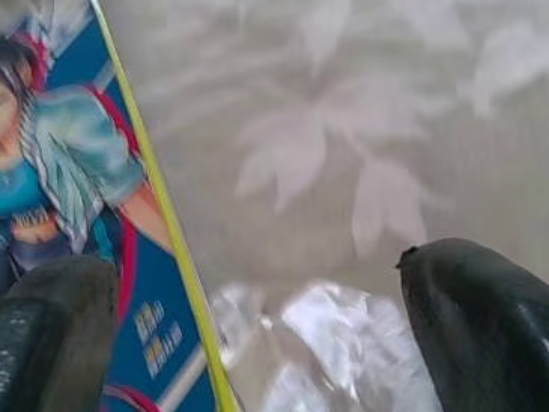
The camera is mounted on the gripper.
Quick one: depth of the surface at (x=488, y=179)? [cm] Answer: 17.4 centimeters
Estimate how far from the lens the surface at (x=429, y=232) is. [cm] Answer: 17.1 centimeters
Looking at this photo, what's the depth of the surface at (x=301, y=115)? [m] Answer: 0.207 meters
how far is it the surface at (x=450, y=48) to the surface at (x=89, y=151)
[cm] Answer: 12.8 centimeters
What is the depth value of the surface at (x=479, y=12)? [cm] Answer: 20.4 centimeters
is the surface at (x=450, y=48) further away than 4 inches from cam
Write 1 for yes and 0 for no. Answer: 1
